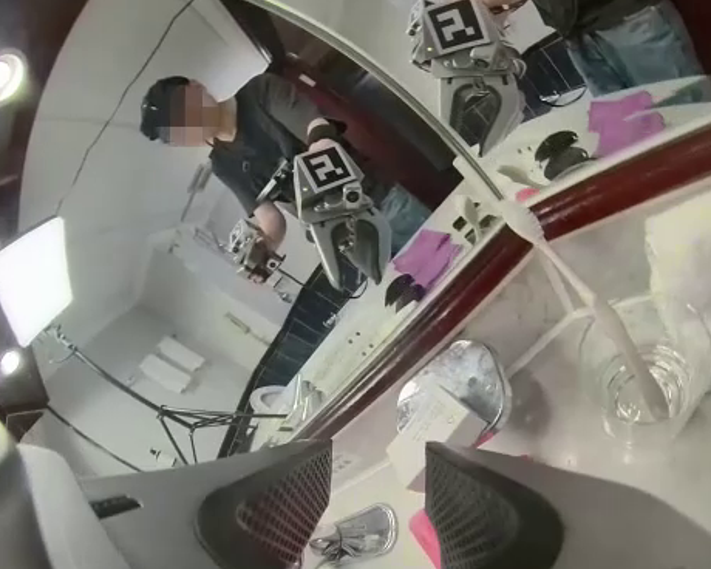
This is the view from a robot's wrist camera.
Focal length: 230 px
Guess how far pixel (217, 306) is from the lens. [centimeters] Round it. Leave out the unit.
176

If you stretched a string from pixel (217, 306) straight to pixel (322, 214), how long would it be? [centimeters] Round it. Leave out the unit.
184

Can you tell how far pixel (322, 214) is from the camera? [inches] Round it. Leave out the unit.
11

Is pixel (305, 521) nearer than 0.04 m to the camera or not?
No

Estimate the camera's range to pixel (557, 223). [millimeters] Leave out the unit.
134

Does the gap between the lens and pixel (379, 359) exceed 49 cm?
No

